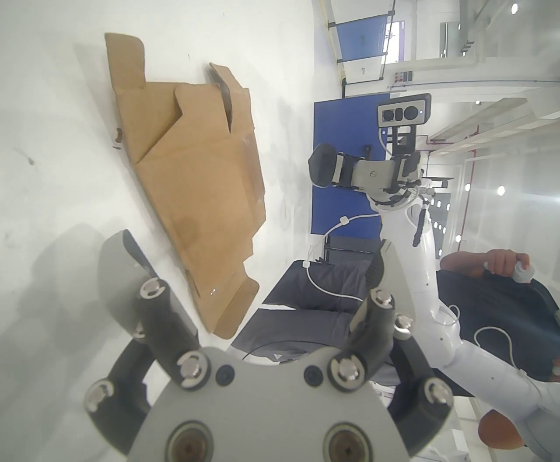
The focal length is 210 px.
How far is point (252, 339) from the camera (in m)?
0.840
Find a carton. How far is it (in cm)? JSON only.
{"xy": [193, 174], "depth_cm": 15.2}
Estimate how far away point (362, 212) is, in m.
0.608
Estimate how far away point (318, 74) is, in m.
3.172
